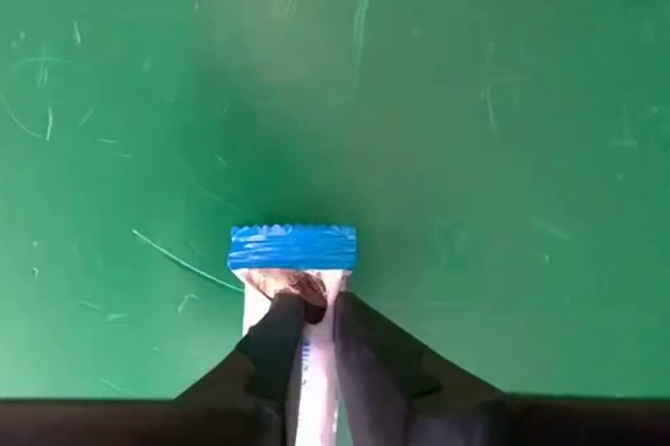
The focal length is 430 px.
Prompt: Say the depth of the white-and-blue bar.
Response: It's roughly 4.2 in from the lens.

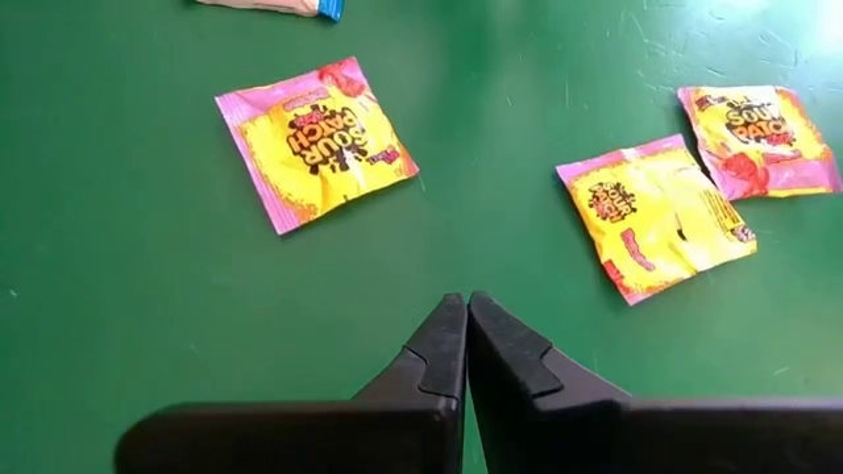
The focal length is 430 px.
Prompt: Say the depth of the Sour Patch packets.
Response: It's roughly 8.2 in from the lens.

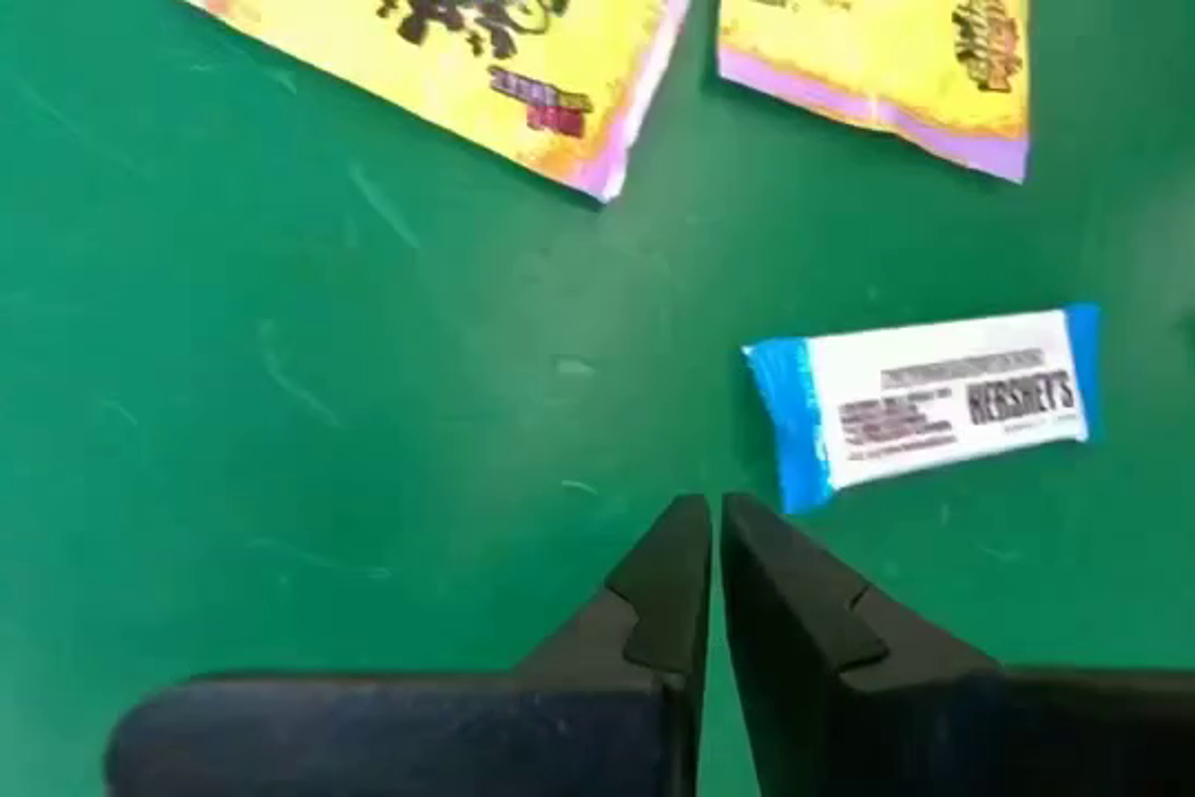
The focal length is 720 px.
Prompt: Say the depth of the white-and-blue bar.
Response: It's roughly 5.8 in from the lens.

